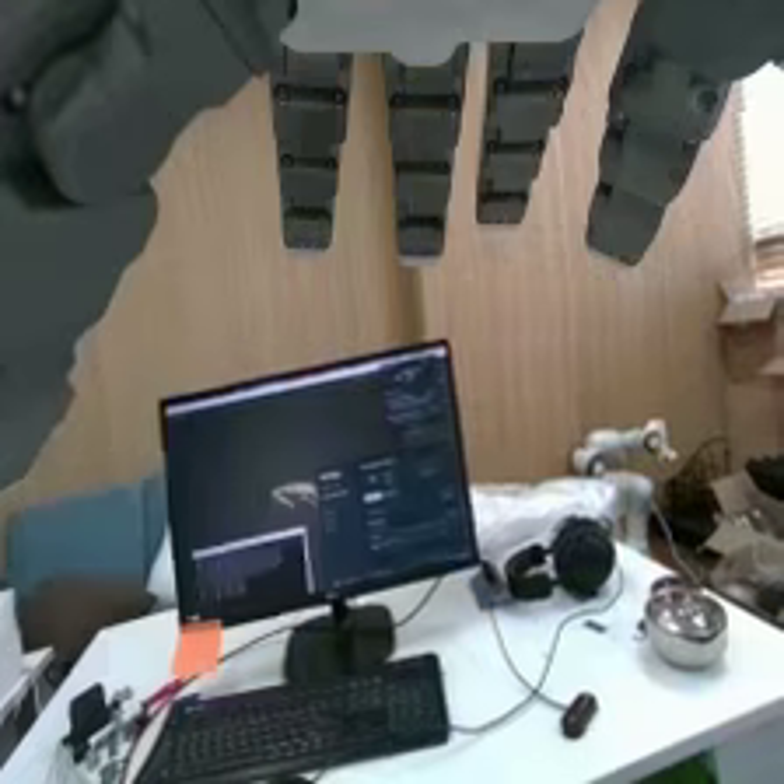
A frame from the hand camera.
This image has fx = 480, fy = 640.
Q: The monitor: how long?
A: 0.545 m, roughly.
